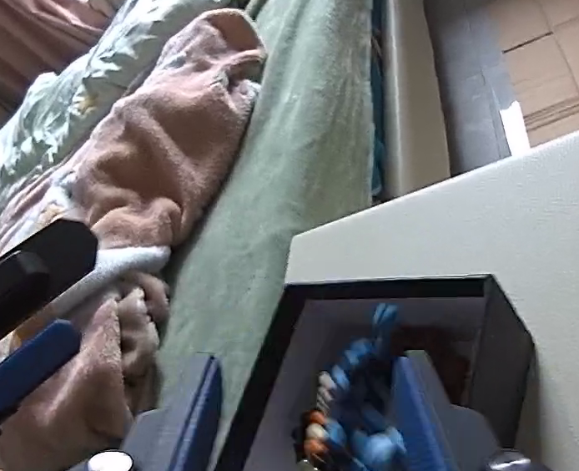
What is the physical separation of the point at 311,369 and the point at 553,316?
4.47 inches

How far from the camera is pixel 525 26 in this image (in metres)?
0.997

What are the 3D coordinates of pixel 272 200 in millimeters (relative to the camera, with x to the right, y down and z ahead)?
(-13, -28, 403)

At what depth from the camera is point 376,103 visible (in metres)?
0.646

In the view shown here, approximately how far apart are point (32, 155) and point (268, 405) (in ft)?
3.386

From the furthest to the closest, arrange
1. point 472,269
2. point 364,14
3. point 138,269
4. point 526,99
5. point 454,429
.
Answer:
point 526,99 → point 364,14 → point 138,269 → point 472,269 → point 454,429

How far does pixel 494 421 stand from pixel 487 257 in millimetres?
101

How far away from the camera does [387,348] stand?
213mm

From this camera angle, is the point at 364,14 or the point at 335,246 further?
the point at 364,14

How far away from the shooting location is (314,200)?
408mm

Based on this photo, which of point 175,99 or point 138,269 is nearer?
point 138,269

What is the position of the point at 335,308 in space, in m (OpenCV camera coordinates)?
(0.021, 0.033, 0.231)

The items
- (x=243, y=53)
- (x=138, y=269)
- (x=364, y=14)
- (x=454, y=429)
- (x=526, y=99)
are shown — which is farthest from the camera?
(x=526, y=99)

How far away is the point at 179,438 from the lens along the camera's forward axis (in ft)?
0.295

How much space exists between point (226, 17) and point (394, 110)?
0.254m

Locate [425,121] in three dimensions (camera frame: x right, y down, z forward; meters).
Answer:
(0.205, -0.172, 0.745)

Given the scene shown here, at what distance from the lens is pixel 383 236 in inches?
11.66

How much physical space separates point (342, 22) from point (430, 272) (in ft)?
1.540

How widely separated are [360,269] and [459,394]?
4.57 inches

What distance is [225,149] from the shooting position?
18.60 inches

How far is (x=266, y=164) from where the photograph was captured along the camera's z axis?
443 mm

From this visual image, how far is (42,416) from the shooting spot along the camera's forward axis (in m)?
0.335

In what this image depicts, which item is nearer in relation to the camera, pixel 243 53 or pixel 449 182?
pixel 449 182
